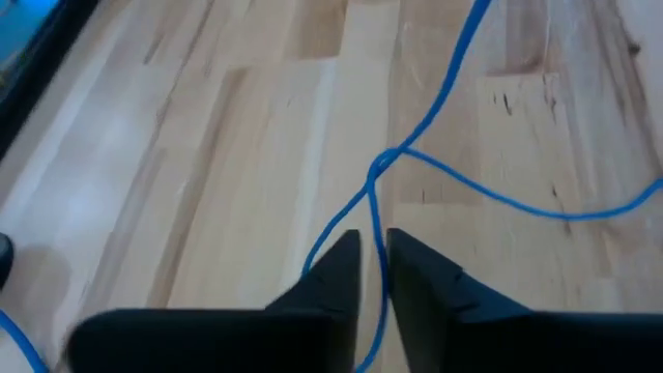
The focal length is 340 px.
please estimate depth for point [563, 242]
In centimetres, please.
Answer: 14.9 cm.
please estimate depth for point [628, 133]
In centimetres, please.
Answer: 16.3 cm.
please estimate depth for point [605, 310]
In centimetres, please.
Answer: 13.5 cm.
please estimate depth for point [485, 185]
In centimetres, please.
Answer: 16.9 cm.
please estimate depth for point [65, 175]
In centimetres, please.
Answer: 24.4 cm.
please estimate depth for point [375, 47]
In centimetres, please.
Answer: 22.8 cm.
